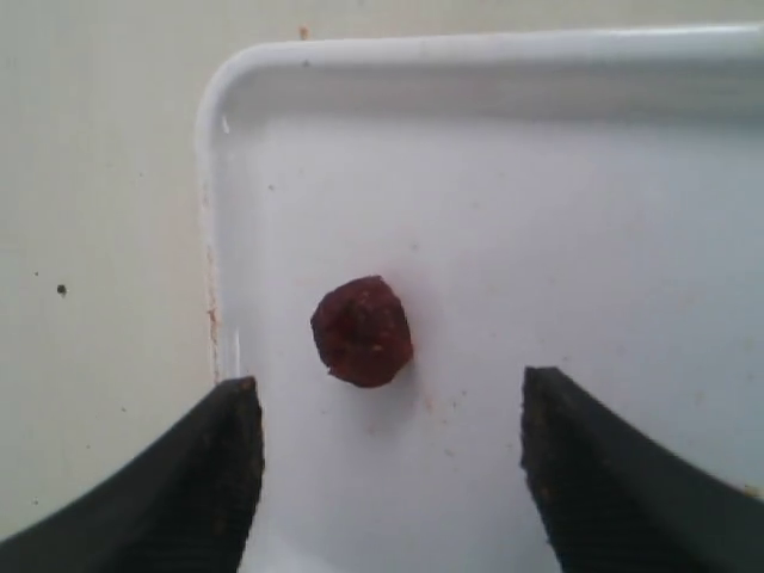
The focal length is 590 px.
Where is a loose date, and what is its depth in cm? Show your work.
Pixel: (362, 331)
Edge pixels: (345, 284), (379, 386)
Apparent size = √((379 − 345)² + (386 − 284)²) = 108 px
Actual size ≈ 3.0 cm
Distance from the camera = focal length × actual size ÷ apparent size = 590 × 3.0 ÷ 108 = 16.4 cm
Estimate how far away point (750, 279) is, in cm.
12.9
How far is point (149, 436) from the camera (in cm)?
23.9
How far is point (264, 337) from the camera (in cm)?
19.7
